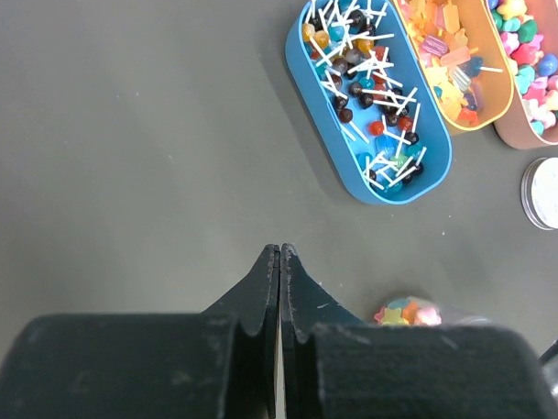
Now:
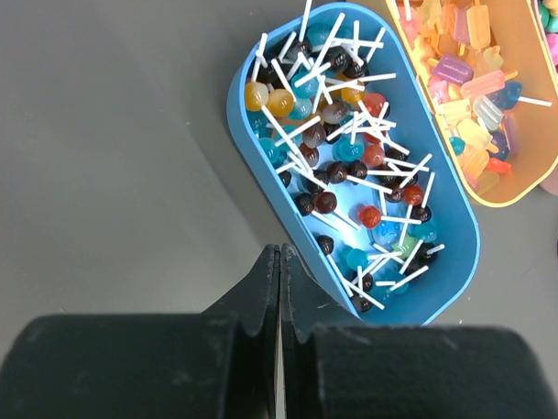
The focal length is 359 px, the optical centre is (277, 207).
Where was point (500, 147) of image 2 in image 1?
[470, 102]
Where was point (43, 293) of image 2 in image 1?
[160, 144]
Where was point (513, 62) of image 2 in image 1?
[476, 44]
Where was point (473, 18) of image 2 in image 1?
[447, 12]
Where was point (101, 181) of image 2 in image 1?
[204, 80]
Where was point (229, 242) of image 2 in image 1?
[279, 135]
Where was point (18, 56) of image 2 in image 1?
[168, 1]
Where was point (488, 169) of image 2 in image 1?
[461, 116]
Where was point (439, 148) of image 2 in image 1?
[422, 82]
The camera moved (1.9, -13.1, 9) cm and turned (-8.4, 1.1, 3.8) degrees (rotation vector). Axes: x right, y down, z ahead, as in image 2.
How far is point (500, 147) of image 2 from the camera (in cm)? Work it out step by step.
Match in image 1: (470, 102)
Lens distortion: small
Corrected for the turn = (470, 102) rotated by (8.4, -1.1, -3.8) degrees = (463, 30)
Disparity in y = 30 - 147 = -117 px
Pixels from centre = 30 - 207 = -177 px
Depth = (focal length × move down - pixels from centre × move ahead) / disparity = (359 × (-13.1) - (-177) × 9) / (-117) = (-4702.9 - (-1593)) / (-117) = -3109.9 / (-117) = 26.6 cm
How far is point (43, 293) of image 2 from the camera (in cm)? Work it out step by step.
Match in image 1: (160, 144)
Lens distortion: small
Corrected for the turn = (160, 144) rotated by (8.4, -1.1, -3.8) degrees = (142, 96)
Disparity in y = 96 - 293 = -197 px
Pixels from centre = 96 - 207 = -111 px
Depth = (focal length × move down - pixels from centre × move ahead) / disparity = (359 × (-13.1) - (-111) × 9) / (-197) = (-4702.9 - (-999)) / (-197) = -3703.9 / (-197) = 18.8 cm
